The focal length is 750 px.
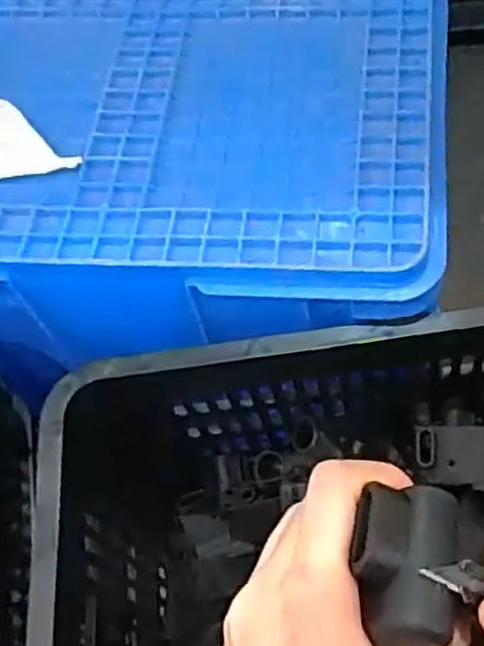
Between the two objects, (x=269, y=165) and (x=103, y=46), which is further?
(x=103, y=46)

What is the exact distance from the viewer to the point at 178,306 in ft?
1.74

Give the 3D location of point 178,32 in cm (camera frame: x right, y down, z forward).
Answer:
(-4.6, -22.6, 61.3)

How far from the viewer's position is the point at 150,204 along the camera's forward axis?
1.750ft

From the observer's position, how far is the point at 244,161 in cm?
54.5

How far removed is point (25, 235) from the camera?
1.749 feet

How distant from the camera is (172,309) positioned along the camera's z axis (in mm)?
535

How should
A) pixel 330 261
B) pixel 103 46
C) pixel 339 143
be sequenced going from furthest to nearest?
pixel 103 46
pixel 339 143
pixel 330 261

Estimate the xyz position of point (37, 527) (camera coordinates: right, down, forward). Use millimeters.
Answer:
(-120, 123, 469)

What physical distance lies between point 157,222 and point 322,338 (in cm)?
13.6

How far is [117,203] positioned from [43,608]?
0.26 metres

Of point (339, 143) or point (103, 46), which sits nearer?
point (339, 143)

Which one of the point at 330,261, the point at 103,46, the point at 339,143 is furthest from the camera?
the point at 103,46

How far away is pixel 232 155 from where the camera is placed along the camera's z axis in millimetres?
549

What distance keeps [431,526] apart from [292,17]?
49.5 cm

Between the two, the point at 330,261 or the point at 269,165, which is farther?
the point at 269,165

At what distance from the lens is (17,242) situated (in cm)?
53.0

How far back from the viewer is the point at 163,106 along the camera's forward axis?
22.78 inches

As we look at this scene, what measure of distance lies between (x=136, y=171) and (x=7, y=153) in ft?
0.31

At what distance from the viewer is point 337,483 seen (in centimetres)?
21.0

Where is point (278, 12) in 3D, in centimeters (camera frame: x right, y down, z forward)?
(3.2, -24.4, 60.8)

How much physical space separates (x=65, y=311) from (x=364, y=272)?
0.712 ft

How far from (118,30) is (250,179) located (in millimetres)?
188
